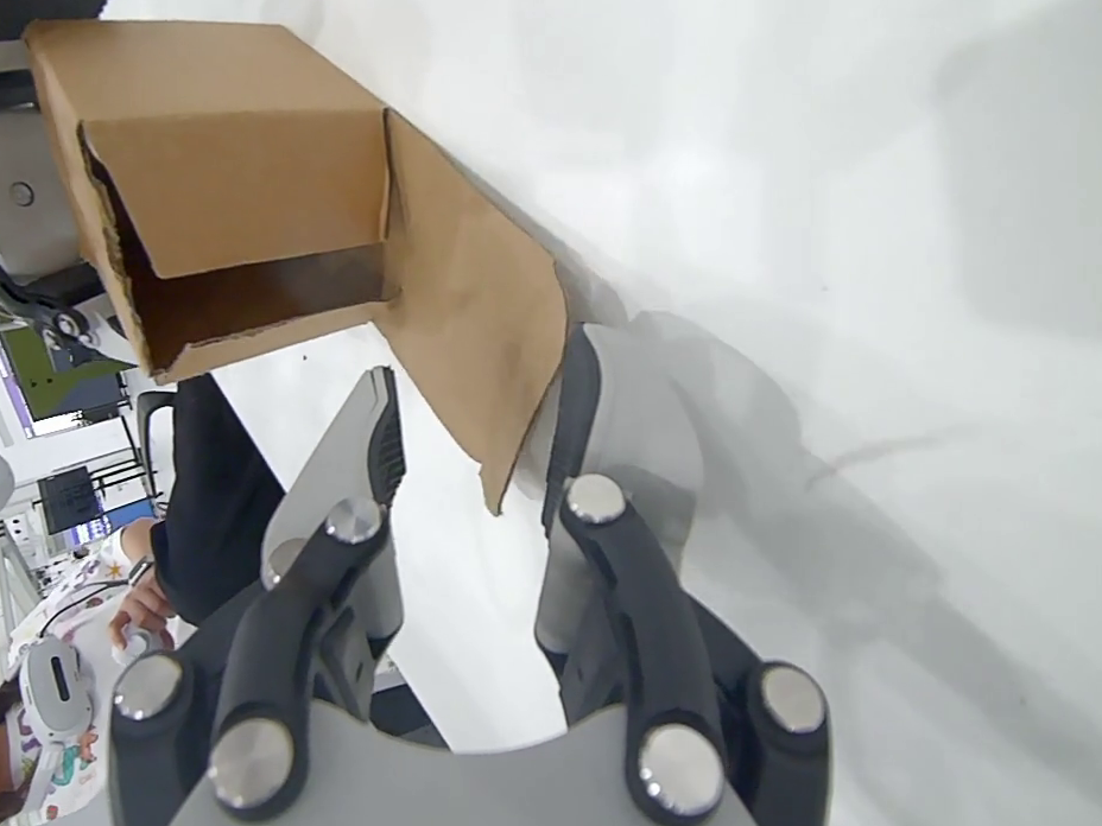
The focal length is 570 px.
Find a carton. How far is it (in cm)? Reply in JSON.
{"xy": [251, 203], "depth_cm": 15.0}
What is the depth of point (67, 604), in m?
0.892
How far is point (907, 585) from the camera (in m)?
0.085
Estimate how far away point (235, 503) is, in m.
0.599
